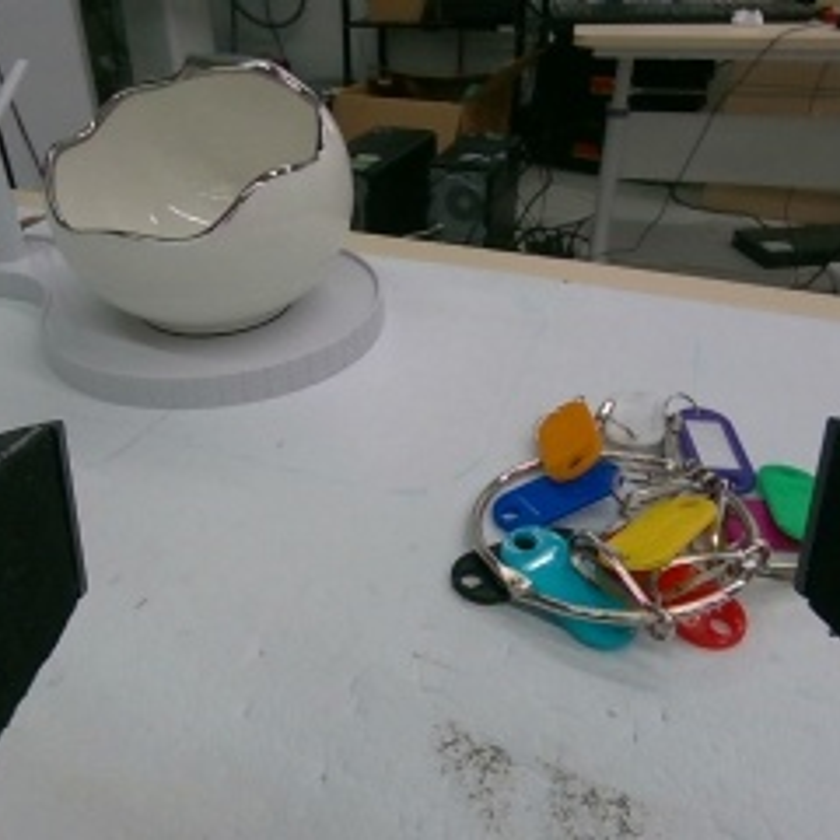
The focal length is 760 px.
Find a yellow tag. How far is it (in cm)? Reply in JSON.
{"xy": [652, 540], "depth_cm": 22.3}
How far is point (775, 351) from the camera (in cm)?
34.5
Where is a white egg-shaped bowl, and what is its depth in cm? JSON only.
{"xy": [201, 183], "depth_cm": 38.2}
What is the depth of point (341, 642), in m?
0.216
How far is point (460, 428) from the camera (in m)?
0.302
